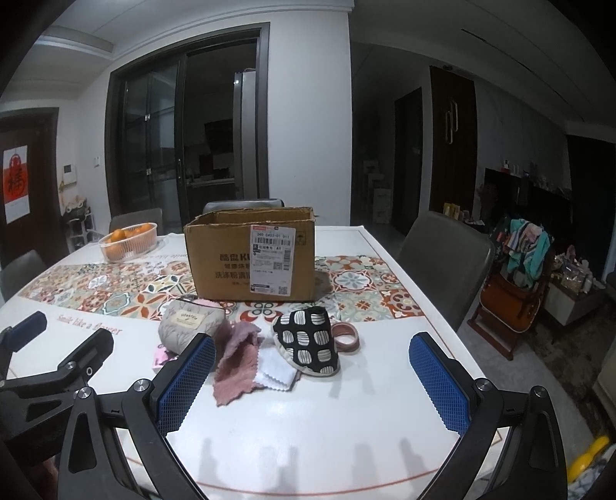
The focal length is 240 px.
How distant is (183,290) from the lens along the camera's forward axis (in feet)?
1.535

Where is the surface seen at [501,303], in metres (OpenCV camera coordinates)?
(1.211, 0.242, 1.139)

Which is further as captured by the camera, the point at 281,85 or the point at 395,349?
the point at 281,85

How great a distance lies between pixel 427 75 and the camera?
1819 mm

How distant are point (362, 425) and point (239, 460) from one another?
5.25 inches

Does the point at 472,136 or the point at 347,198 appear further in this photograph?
the point at 472,136

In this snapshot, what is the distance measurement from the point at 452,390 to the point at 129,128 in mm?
2457

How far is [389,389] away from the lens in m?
0.250

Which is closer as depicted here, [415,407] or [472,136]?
[415,407]

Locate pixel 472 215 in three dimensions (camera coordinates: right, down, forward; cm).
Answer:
(201.3, -61.5, 242.9)

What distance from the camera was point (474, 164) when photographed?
2.163 m

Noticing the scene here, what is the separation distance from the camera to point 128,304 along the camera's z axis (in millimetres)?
401

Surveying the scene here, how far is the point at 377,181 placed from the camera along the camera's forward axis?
363.4 centimetres

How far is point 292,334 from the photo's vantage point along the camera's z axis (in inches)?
10.92

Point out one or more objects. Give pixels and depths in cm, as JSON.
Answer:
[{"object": "box", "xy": [250, 262], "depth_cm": 39.2}, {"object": "white cloth", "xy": [276, 372], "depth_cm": 26.2}, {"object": "patterned pouch", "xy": [308, 340], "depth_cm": 26.3}]

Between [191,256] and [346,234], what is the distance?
545 mm

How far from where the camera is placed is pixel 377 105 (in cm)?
315.8

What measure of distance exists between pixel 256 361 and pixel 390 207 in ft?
12.173
